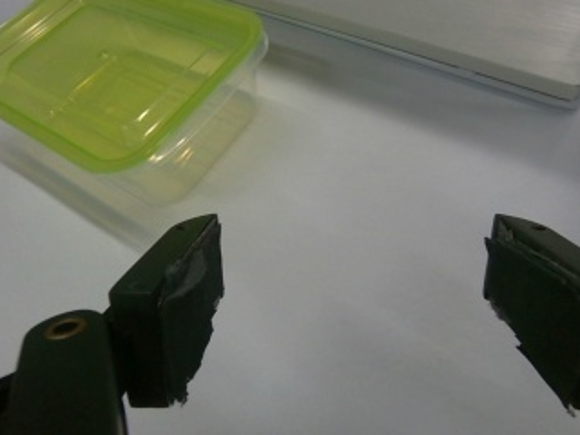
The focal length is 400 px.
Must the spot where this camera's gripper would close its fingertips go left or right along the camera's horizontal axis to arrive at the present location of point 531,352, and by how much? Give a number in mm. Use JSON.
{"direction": "right", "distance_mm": 33}

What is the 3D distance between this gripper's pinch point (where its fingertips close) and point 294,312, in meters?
0.071

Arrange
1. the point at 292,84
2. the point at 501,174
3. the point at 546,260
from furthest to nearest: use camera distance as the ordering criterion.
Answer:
the point at 292,84 → the point at 501,174 → the point at 546,260

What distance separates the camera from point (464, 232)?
0.565ft

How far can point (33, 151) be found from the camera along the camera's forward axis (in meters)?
0.253

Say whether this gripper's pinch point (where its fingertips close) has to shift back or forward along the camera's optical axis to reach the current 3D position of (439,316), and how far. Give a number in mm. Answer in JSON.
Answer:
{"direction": "forward", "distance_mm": 46}

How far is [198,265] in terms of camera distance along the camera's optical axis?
8.5cm

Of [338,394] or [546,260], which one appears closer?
[546,260]

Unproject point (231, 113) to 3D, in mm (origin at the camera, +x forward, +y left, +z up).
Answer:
(236, 34, 61)

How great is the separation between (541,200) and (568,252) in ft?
0.385

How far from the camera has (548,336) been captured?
73mm

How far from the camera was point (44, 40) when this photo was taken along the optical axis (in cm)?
24.0

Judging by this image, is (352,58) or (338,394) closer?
(338,394)

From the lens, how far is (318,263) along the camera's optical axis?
18.0 cm

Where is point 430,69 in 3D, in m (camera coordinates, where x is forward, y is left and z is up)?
(0.223, -0.082, 0.086)

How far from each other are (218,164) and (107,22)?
0.401 ft

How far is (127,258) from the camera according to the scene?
20.1cm

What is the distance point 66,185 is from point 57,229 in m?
0.028

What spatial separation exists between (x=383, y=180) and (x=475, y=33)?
4.10 inches

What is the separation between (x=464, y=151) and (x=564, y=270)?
13.6 centimetres

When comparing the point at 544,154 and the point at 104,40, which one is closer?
the point at 544,154

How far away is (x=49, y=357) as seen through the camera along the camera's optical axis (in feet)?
0.199

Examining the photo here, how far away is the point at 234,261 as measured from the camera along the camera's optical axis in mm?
188

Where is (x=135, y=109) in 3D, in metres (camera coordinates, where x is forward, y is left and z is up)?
(0.243, 0.092, 0.065)

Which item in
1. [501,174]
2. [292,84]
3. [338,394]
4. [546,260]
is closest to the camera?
[546,260]

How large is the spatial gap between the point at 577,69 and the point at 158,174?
225 millimetres

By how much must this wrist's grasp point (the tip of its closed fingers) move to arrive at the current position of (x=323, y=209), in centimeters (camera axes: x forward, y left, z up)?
(8.1, 0.1, 1.0)
